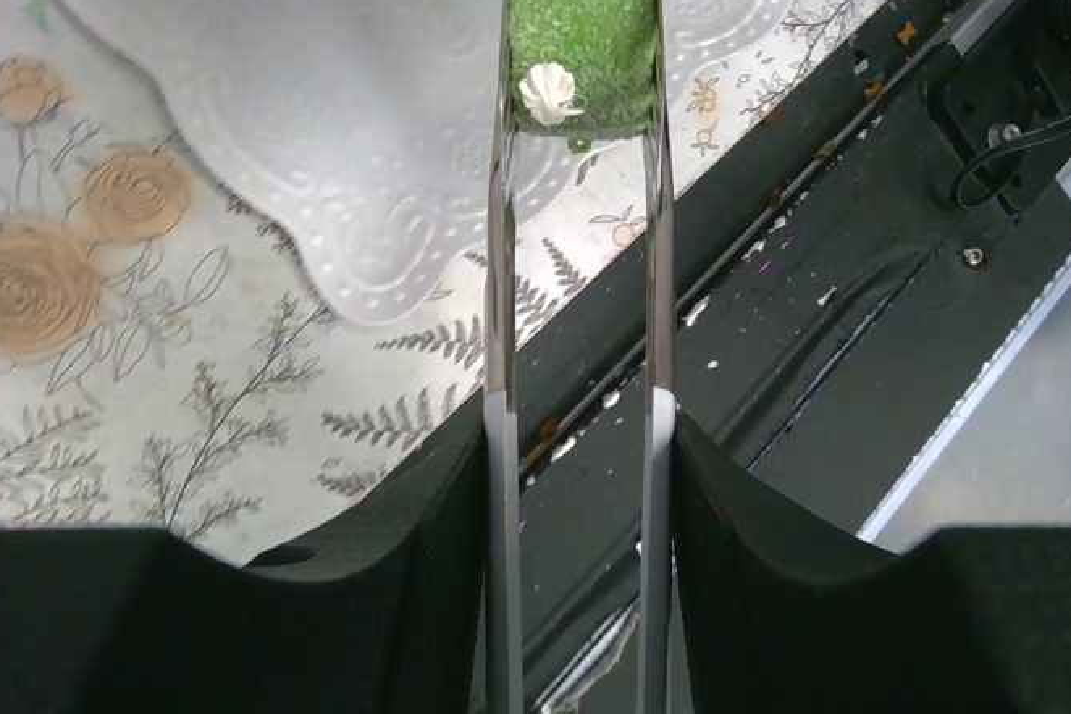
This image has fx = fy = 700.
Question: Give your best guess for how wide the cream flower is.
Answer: About 0.5 in across.

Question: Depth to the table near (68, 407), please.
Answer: The depth is 8.0 in.

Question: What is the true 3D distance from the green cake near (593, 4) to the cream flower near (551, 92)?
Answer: They're about 0.9 in apart.

